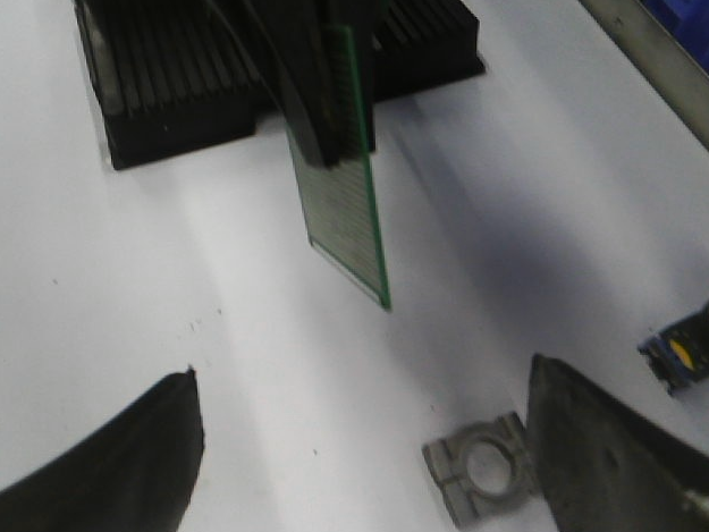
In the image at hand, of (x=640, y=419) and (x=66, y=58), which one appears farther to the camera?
(x=66, y=58)

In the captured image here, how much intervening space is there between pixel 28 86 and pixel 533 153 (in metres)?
0.35

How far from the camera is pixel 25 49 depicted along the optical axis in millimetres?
404

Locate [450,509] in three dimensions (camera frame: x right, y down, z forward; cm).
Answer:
(4.5, 11.5, 26.8)

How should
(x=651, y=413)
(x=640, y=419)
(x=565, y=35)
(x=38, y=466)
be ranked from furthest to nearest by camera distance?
(x=565, y=35)
(x=651, y=413)
(x=38, y=466)
(x=640, y=419)

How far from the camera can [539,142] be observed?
1.267 feet

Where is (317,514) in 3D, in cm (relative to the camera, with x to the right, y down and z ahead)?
(-1.8, 11.8, 27.1)

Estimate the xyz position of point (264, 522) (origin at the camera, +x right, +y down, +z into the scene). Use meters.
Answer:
(-0.042, 0.121, 0.268)

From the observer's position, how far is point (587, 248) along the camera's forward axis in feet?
1.14

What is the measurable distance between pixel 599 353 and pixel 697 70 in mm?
209

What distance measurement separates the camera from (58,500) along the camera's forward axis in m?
0.07

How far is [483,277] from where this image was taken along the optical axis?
1.100 ft

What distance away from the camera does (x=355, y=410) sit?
0.29 metres

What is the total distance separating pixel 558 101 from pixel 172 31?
0.900ft

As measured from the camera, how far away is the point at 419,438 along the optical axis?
0.949 feet

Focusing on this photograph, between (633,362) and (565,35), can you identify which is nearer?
(633,362)

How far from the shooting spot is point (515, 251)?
345 millimetres

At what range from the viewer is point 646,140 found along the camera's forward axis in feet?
1.28

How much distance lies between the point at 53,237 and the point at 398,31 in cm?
25.7

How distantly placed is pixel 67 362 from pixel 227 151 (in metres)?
0.16

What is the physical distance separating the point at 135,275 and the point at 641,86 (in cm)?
37.7

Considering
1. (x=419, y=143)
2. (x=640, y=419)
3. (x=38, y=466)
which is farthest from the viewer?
(x=419, y=143)

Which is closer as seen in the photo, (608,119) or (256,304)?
(256,304)
